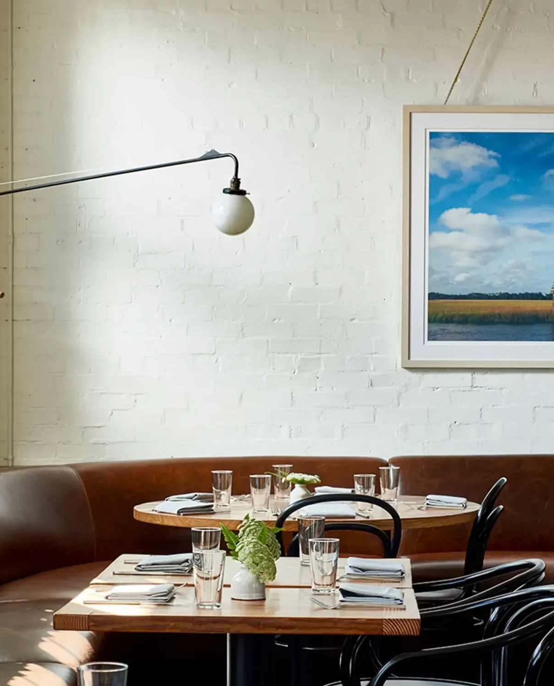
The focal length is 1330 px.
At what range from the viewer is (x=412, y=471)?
625 cm

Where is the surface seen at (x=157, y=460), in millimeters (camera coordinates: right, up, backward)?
(-563, -551, -6222)

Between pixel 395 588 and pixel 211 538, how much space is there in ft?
1.88

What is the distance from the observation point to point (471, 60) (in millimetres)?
6514

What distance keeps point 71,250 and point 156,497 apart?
1.29 meters

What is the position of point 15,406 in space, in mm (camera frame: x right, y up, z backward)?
(-1274, -308, -6448)

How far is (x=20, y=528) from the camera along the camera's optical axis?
5562mm

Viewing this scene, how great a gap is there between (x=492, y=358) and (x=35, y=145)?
2.46 meters

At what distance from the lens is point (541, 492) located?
6.26 meters

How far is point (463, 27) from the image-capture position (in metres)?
6.51

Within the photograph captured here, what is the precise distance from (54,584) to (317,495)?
3.85ft

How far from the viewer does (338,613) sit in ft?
10.2

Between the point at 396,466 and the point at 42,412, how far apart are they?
183 centimetres

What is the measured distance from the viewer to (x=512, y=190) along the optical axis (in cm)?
651

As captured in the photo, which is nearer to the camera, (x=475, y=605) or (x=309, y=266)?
(x=475, y=605)

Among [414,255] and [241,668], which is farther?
[414,255]

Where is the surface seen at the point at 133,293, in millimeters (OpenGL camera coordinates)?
(-702, 241, -6466)

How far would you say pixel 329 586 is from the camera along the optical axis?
3.25 meters

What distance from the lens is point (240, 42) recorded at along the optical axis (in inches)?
255

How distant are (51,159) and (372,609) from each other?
386cm

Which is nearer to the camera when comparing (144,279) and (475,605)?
(475,605)
